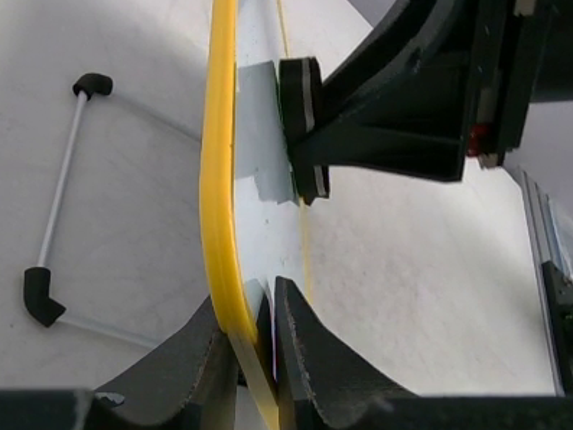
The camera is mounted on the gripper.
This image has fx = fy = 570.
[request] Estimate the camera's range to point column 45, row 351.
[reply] 225 mm
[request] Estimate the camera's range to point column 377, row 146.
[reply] 276 mm
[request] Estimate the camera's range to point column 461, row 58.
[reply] 232 mm
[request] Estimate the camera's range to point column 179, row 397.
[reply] 74 mm
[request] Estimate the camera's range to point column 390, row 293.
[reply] 429 mm
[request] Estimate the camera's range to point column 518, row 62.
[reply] 226 mm
